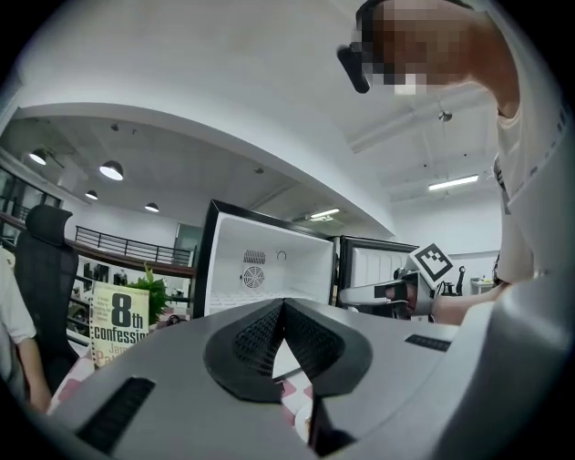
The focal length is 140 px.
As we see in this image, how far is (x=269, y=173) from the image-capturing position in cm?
294.4

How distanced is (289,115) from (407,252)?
6.903 ft

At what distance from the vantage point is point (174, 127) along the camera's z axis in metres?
0.883

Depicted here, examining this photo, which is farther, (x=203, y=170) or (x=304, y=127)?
(x=203, y=170)

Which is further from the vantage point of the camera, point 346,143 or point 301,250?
point 346,143

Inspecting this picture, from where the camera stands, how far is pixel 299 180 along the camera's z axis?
1761 millimetres

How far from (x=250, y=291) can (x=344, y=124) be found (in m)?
3.052

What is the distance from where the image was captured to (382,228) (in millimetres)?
3423

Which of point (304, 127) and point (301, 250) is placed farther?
point (304, 127)

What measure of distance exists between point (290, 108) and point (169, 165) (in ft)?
9.285

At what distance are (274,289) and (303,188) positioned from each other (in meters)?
3.119

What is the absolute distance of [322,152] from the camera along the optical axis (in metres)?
1.922

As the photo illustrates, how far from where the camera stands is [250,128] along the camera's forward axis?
3.960ft

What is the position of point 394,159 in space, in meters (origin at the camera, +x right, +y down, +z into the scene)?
(2.441, -1.610, 2.516)

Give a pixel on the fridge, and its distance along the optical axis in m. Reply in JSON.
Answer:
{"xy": [268, 262], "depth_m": 0.538}

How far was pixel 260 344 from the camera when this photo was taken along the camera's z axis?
2.83 inches

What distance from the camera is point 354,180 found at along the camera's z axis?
245.3 cm

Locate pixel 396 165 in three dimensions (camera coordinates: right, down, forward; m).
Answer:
(2.609, -1.548, 2.628)
